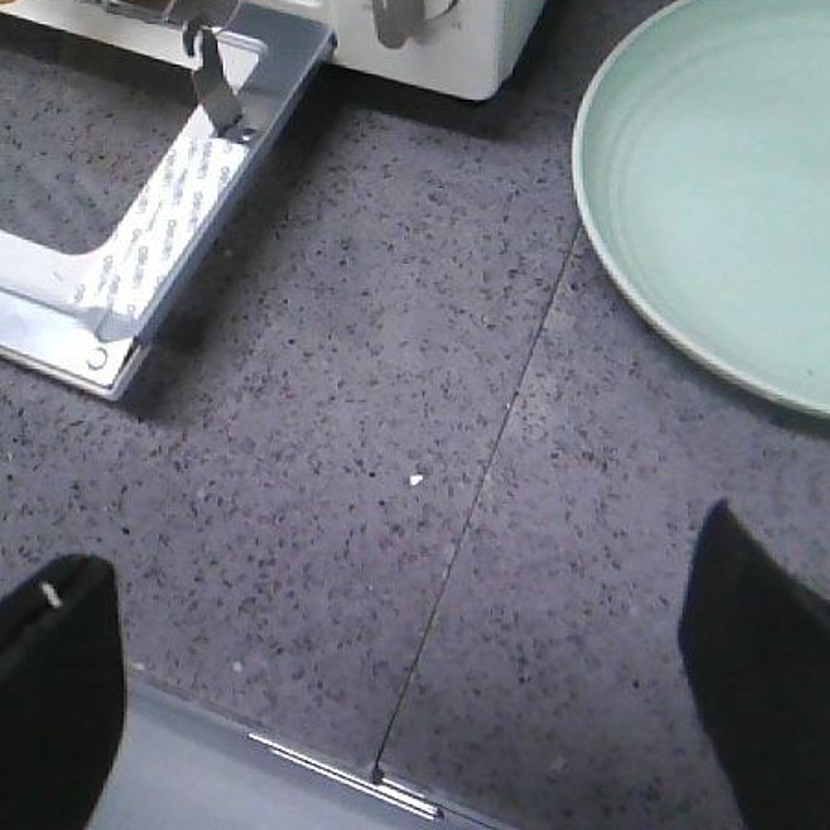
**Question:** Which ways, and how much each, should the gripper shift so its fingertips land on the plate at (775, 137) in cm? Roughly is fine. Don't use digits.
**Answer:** fifteen centimetres right, three centimetres up and twenty-six centimetres forward

